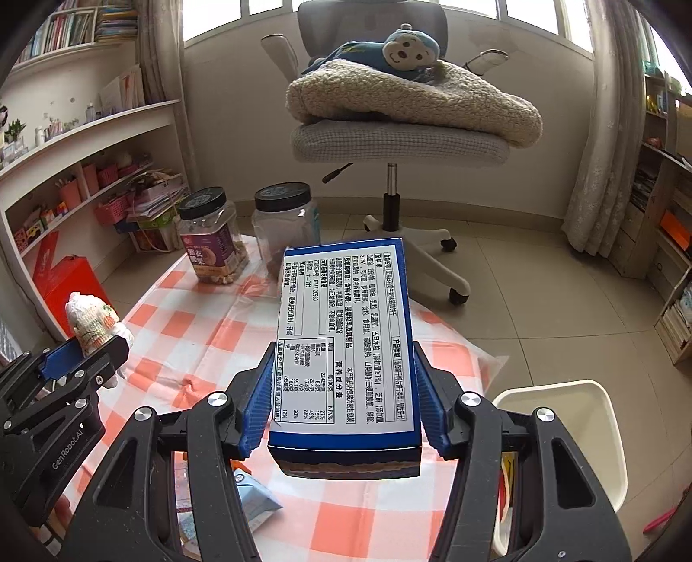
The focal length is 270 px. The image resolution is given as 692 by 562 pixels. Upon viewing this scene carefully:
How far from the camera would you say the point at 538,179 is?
1.009m

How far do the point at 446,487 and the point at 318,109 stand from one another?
0.598m

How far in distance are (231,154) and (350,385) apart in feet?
4.559

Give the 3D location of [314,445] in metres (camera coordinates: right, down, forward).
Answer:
(-0.012, 0.058, 0.083)

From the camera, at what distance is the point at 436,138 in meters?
0.406

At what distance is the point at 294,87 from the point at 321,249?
0.448 meters

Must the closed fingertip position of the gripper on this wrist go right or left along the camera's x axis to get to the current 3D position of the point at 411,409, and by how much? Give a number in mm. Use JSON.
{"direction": "right", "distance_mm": 22}

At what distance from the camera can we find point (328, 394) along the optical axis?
9.2 cm

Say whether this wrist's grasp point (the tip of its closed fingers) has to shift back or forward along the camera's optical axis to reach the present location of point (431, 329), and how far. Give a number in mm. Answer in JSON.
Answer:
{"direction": "forward", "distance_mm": 239}

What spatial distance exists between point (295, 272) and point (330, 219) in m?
1.192

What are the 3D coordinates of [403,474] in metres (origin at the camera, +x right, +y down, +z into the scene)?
(0.023, 0.078, 0.086)

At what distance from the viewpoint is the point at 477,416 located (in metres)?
0.067

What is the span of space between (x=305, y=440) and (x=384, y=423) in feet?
0.097

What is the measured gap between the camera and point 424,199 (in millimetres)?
1209

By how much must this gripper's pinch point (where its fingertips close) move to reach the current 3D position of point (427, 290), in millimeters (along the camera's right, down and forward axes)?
(258, -11, 697)

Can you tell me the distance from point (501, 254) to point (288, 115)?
112.0 centimetres

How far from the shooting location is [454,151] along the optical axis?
0.421 metres

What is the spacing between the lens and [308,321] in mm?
108

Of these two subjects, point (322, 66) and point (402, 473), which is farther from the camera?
point (322, 66)

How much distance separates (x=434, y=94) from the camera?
1.226 feet

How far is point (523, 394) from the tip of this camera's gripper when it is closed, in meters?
0.284

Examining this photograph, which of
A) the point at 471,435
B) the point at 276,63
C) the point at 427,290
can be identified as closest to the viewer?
the point at 471,435

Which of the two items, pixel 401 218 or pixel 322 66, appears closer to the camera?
pixel 322 66

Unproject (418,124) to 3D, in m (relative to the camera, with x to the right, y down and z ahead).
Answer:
(0.139, -0.305, 0.436)

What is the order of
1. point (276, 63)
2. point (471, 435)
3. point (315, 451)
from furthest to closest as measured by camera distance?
point (276, 63), point (315, 451), point (471, 435)

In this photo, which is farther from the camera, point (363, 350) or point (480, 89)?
point (480, 89)

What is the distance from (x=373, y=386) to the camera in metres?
0.092
